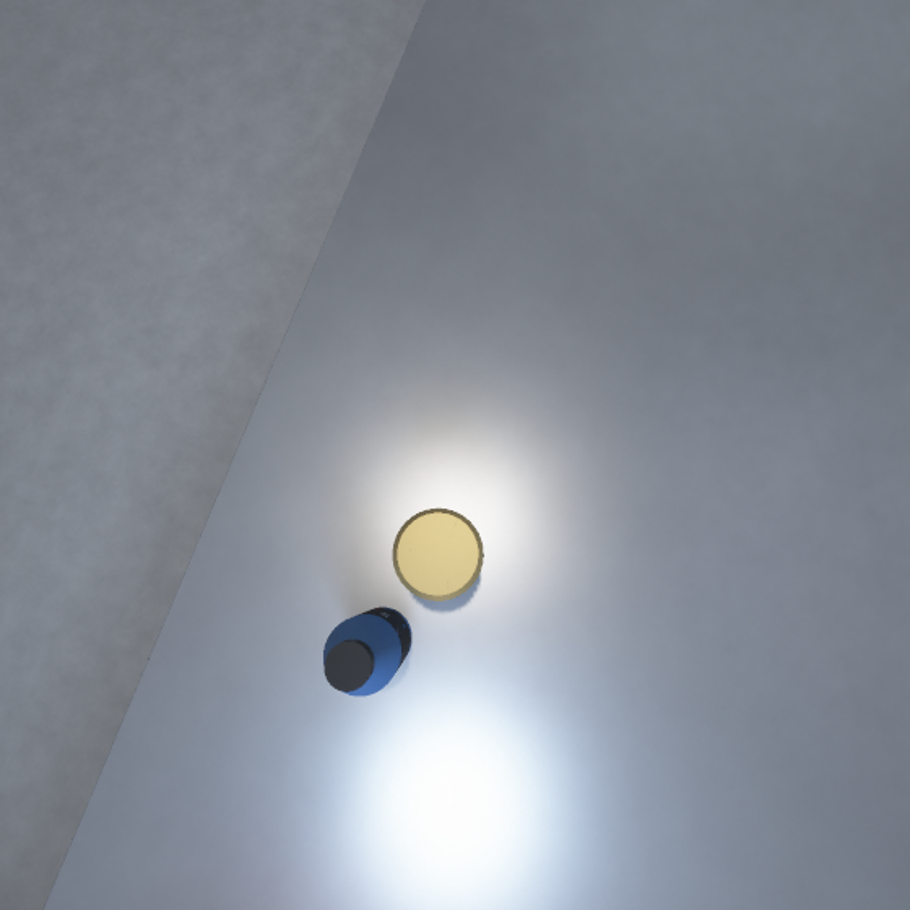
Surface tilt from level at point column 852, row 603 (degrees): 0
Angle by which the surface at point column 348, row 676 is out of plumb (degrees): 90
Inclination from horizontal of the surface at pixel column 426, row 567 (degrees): 0
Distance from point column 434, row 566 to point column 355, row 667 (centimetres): 8
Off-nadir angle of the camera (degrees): 13
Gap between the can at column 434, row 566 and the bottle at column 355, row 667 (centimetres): 3
